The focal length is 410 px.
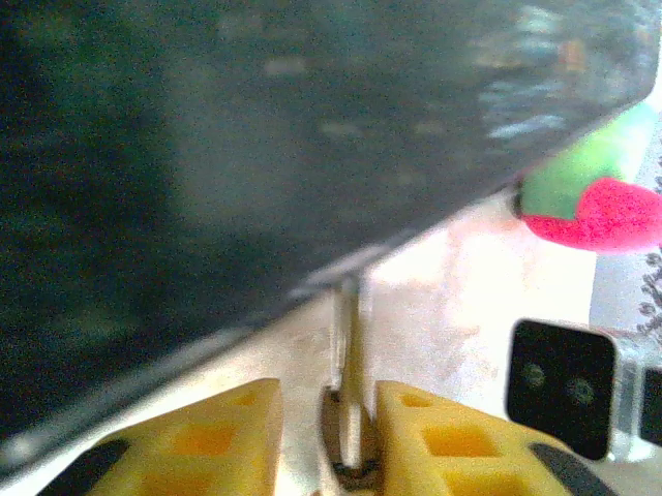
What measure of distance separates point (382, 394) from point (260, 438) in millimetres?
27

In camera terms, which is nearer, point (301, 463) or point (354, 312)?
point (354, 312)

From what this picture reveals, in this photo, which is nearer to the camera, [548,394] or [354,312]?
[354,312]

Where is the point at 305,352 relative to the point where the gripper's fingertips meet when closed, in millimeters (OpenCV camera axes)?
(-7, 3, 54)

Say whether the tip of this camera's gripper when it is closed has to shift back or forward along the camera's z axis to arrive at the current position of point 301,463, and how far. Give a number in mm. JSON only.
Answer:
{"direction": "forward", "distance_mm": 58}

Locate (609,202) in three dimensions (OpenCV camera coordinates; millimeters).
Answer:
(150, -26, 211)

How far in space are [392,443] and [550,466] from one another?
2.4 centimetres

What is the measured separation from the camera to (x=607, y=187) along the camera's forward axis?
0.21 m

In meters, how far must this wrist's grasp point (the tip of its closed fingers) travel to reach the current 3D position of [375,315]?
0.08

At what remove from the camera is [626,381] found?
0.13 meters

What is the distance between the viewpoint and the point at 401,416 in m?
0.07

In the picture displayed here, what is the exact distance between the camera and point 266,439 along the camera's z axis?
7.3cm

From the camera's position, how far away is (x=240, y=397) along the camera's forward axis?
8.1cm

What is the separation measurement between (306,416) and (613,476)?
103mm

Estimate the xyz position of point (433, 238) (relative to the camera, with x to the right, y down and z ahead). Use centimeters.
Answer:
(5.5, -0.7, 20.4)

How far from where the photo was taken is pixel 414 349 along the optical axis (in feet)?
0.65

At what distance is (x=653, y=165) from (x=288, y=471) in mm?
570

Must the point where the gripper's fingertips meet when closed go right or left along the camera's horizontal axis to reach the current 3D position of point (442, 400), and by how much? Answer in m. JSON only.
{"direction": "right", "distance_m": 0.022}

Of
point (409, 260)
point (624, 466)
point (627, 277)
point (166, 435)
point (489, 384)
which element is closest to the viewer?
point (166, 435)

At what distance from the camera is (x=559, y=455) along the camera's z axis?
0.199 feet

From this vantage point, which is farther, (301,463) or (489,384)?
(489,384)

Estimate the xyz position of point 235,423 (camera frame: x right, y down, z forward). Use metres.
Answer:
(-0.015, 0.030, 0.071)

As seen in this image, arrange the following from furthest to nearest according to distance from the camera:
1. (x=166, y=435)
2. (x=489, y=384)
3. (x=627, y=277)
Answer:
1. (x=627, y=277)
2. (x=489, y=384)
3. (x=166, y=435)

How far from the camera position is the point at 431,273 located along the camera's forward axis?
20.5 cm

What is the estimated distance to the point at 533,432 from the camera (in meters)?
0.07

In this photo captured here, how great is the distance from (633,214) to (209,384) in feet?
0.71

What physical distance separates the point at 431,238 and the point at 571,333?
0.08m
